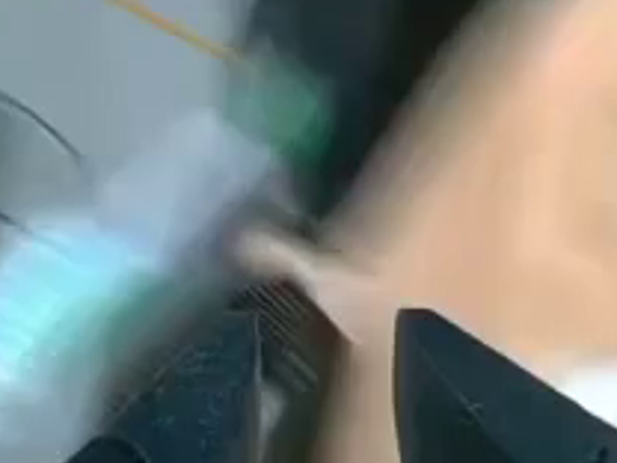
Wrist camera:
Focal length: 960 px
Who's farther from the camera here, pixel x=437, y=440 or pixel x=467, y=203?
Out of pixel x=437, y=440 and pixel x=467, y=203, the one further from the camera is pixel x=467, y=203.

Range to pixel x=538, y=268 (inches)?
From where the picture was taken, pixel x=538, y=268 is about 15 inches away.

distance camera pixel x=579, y=203
(Unit: inches)
Pixel x=579, y=203 has a depth from the camera of 15 inches.

Say the depth of pixel x=410, y=241. (Unit: inches)
Pixel x=410, y=241 appears at a camera distance of 17 inches.

Calculate the distance from pixel x=579, y=203 to pixel x=606, y=428. (Unit: inches)
Taking depth into account, pixel x=579, y=203 and pixel x=606, y=428 are 13 inches apart.

At what distance from the camera does pixel x=482, y=230 appear (inches)?
Seen from the camera, pixel x=482, y=230 lies at a depth of 16 inches.

